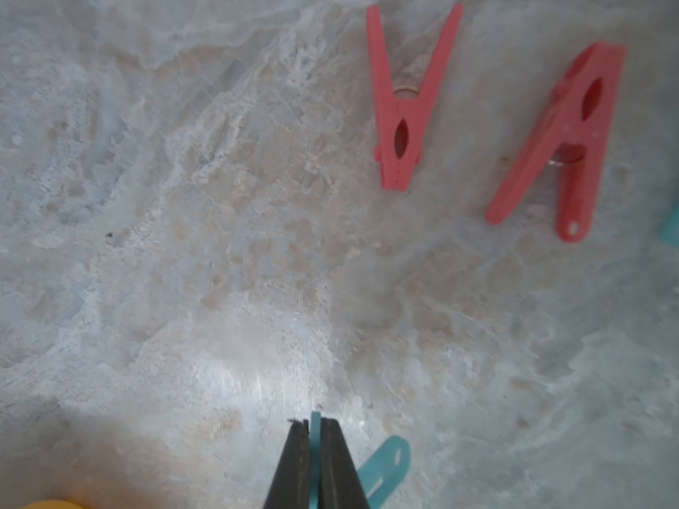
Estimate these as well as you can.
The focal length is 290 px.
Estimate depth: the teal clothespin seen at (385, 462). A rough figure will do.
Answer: I'd say 13 cm.
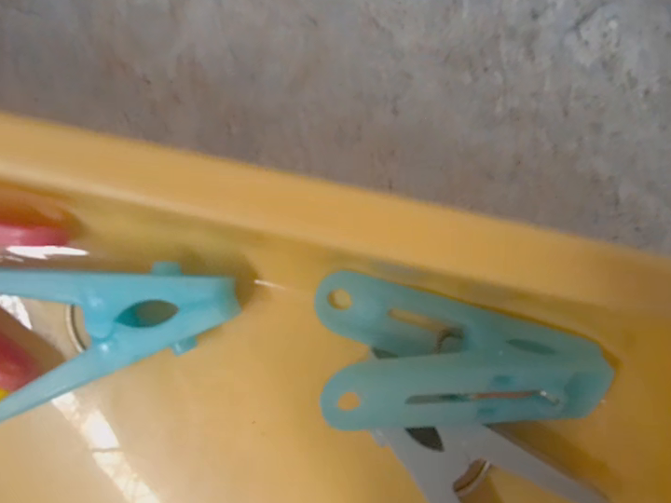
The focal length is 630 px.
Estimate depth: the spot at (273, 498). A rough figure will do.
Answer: I'd say 13 cm.
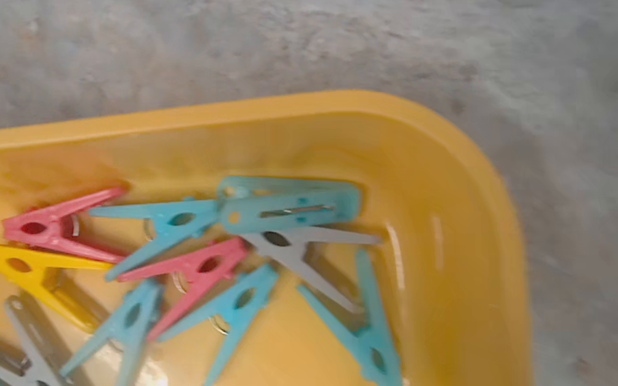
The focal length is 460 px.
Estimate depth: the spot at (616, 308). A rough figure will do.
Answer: I'd say 21 cm.
